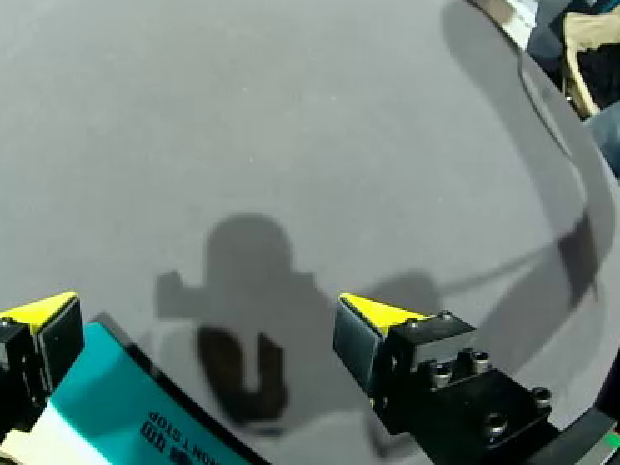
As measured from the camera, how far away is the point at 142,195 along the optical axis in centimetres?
27.2

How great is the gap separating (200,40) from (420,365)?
341 mm

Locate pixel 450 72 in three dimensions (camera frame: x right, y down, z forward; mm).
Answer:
(178, -177, 368)

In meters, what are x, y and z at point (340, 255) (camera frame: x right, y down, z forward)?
(0.027, 0.020, 0.306)

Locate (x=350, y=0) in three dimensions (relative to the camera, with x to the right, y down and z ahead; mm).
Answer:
(63, -265, 351)

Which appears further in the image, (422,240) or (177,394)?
(422,240)

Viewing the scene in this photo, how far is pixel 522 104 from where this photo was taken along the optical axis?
393 mm

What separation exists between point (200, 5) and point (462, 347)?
0.38 m

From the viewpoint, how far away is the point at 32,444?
20.5 cm

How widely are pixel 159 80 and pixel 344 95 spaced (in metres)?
0.18

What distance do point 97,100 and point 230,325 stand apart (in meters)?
0.24

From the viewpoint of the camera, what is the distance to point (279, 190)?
0.30 meters

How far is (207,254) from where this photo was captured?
0.918 ft

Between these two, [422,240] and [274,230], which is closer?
[274,230]

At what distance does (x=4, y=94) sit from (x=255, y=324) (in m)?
0.35

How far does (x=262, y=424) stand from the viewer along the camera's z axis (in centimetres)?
27.3

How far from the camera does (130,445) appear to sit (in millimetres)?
152

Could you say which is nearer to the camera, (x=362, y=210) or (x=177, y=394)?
(x=177, y=394)

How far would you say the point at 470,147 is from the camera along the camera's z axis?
357mm

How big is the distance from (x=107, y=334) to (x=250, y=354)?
0.12 m

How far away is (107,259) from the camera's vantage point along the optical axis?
0.848ft
